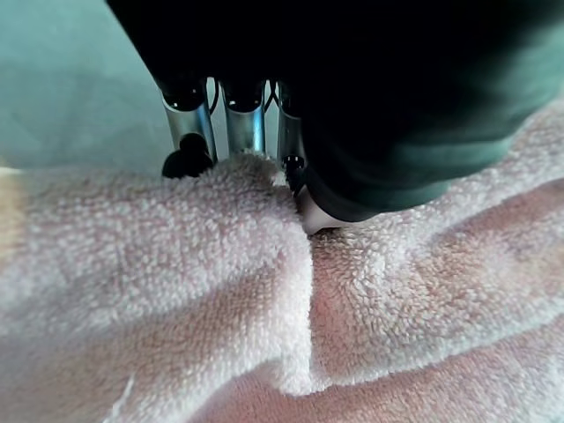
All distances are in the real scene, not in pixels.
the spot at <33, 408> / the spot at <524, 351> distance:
17 centimeters.
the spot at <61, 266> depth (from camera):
9 centimeters.
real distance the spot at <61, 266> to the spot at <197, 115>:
7 centimeters.
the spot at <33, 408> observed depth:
9 centimeters.
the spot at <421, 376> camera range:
9 centimeters.
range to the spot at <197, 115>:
11 centimeters.
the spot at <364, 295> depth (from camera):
8 centimeters.
